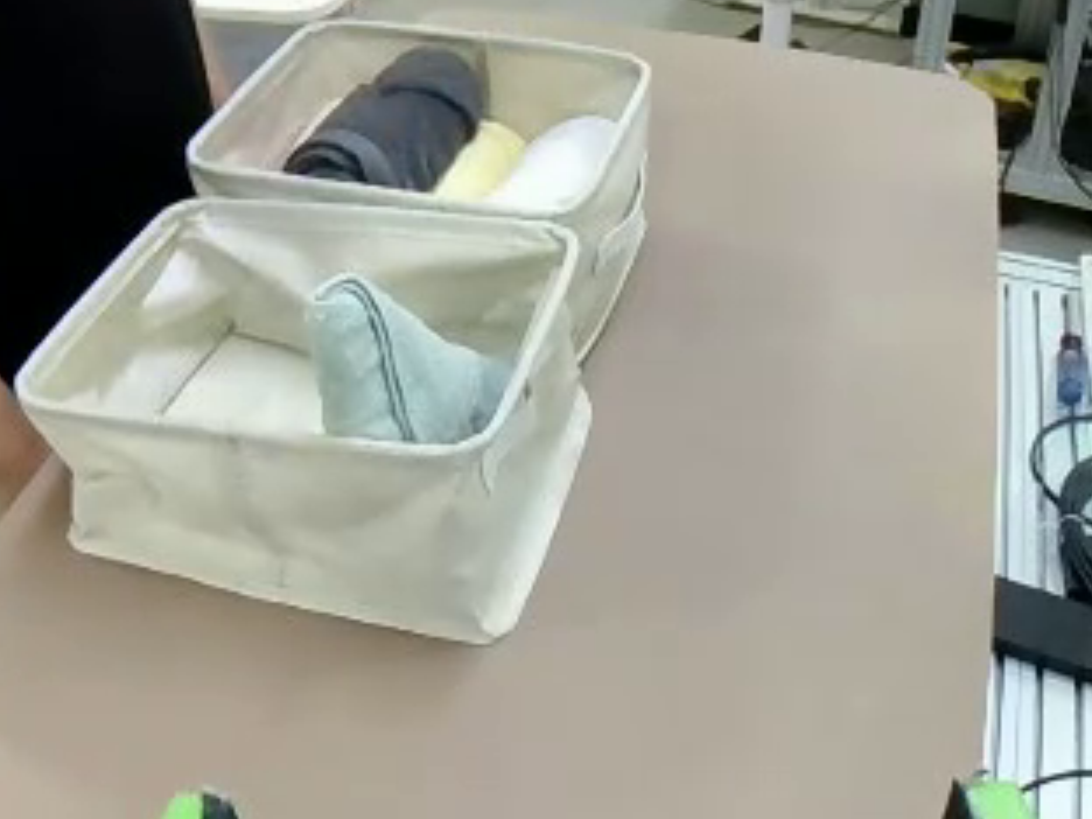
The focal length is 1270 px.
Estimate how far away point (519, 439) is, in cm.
67.0
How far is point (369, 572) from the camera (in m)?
0.662
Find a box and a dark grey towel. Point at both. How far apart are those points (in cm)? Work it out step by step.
Box: pixel (453, 547), depth ≈ 63.5 cm
Dark grey towel: pixel (400, 131), depth ≈ 81.8 cm
Gap across the image ≈ 27.1 cm
Depth gap = 81.8 - 63.5 = 18.3 cm
Total distance = √(gap across the image² + depth gap²) = √(27.1² + 18.3²) = 32.7 cm
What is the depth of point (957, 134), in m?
1.102
